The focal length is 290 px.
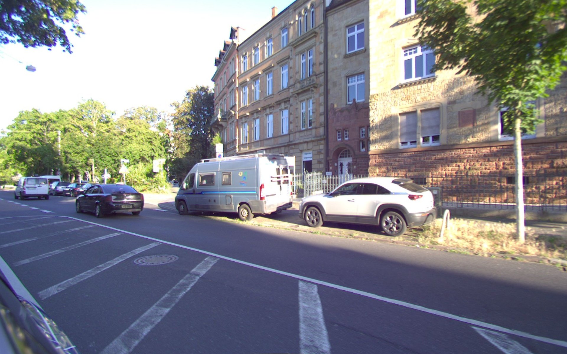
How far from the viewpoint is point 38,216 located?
1210 centimetres

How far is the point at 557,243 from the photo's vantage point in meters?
6.41

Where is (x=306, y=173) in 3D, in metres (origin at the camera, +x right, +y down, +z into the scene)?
(1.79, -0.19, 19.34)

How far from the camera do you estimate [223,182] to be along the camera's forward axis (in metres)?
12.1

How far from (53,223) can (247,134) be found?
72.2 feet

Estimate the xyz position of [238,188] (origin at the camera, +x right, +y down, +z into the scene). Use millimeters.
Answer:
(-1613, 457, 11585)

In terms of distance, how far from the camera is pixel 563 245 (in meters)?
6.25

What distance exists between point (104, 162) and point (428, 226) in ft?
105

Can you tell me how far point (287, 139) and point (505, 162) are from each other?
51.0ft

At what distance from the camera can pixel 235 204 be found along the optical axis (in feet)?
38.5

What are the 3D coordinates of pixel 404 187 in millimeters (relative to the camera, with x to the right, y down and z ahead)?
(3392, 302, 7960)

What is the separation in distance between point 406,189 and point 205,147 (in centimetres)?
4492

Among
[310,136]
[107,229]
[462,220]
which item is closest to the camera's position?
[107,229]

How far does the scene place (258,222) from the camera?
35.8 feet

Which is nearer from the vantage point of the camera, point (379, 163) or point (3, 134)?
point (379, 163)

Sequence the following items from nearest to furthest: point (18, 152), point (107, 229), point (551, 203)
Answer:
point (107, 229), point (551, 203), point (18, 152)

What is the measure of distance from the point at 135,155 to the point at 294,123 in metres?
24.0

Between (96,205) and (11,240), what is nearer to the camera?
(11,240)

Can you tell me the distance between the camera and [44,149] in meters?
44.9

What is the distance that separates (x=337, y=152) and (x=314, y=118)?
3212 mm

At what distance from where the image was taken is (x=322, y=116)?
21.8 m

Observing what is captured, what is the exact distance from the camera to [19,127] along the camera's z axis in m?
48.9

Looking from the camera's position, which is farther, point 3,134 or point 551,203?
point 3,134
